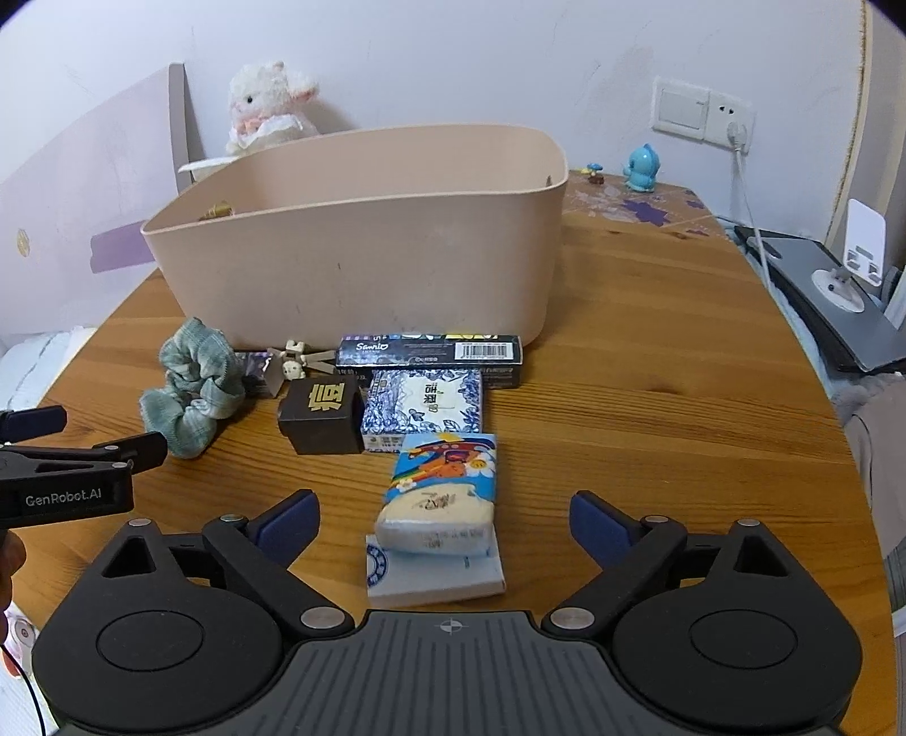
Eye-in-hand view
Q1. Tell me how far into the scene the beige plastic bin sits, measured from the camera. [centimeters]
A1. 20.3 centimetres.

Q2. Can the hand, opened 11 centimetres, get around the colourful cartoon tissue pack located at (439, 509)?
A2. Yes.

Q3. I want to know how far the blue figurine located at (640, 172) is from the camera. [centimeters]
A3. 49.1 centimetres.

Q4. How far back from the lens is the scrunchie? [centimeters]
A4. 23.6 centimetres.

Q5. What's the distance from my viewpoint to the colourful cartoon tissue pack located at (439, 509)? [centimeters]
A5. 16.7 centimetres.

